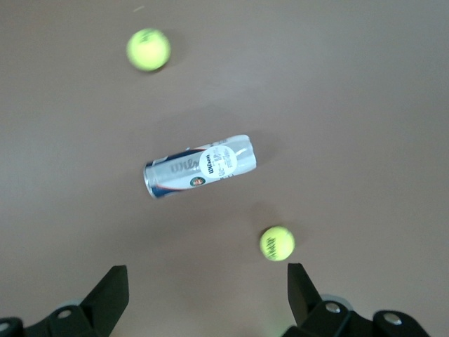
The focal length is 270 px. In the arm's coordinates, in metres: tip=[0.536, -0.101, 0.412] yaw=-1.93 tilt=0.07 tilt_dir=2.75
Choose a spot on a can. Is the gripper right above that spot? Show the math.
Can: at (226, 158)
Spot straight below the gripper: (218, 167)
Error right in the picture ≈ 0.015 m
Error up in the picture ≈ 0.017 m
Picture right, in the arm's axes = (cos(yaw), sin(yaw)) = (cos(-1.93), sin(-1.93)) = (-0.352, -0.936)
Picture up, in the arm's axes = (-sin(yaw), cos(yaw)) = (0.936, -0.352)
Move = error right * picture right + error up * picture up = 0.015 * (-0.352, -0.936) + 0.017 * (0.936, -0.352) = (0.011, -0.020) m
Target = tip + move = (0.536, -0.101) + (0.011, -0.020) = (0.547, -0.121) m
Distance to move = sqrt(0.011^2 + (-0.020)^2) = 0.023 m
Lined up (within 0.02 m)? 0.023 >= 0.02, so no
